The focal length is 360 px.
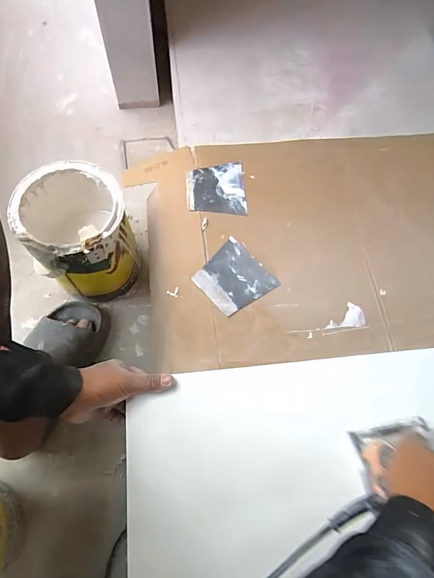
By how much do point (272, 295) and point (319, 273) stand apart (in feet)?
0.294

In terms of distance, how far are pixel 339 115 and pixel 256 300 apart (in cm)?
43.2

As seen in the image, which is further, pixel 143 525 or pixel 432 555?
pixel 143 525

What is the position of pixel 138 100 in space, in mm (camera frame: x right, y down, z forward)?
(-190, -457, 875)

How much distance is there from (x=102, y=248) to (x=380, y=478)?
446 millimetres

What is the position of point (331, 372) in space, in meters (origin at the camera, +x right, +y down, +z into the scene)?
(0.158, 0.115, 0.497)

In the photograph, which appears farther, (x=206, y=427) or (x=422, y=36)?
(x=422, y=36)

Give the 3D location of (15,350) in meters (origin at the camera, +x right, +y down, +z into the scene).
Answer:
(-0.211, 0.064, 0.379)

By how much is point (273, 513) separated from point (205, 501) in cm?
8.2

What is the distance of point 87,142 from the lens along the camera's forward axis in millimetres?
864

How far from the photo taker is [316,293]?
1.851 ft

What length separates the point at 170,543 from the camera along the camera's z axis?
16.28 inches

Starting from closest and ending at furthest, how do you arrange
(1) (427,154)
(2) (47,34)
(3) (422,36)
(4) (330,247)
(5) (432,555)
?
1. (5) (432,555)
2. (4) (330,247)
3. (1) (427,154)
4. (3) (422,36)
5. (2) (47,34)

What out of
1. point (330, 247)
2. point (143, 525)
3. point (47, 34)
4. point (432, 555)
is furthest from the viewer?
point (47, 34)

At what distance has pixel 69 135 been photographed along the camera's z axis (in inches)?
34.23

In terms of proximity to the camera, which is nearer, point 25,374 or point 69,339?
point 25,374

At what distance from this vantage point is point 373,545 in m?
0.253

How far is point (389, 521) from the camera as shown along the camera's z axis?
273 millimetres

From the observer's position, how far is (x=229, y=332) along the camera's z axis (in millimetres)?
531

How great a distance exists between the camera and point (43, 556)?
21.65 inches

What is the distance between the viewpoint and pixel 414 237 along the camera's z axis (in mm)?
630

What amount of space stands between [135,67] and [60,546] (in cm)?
93.5

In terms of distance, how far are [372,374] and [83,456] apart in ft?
1.548
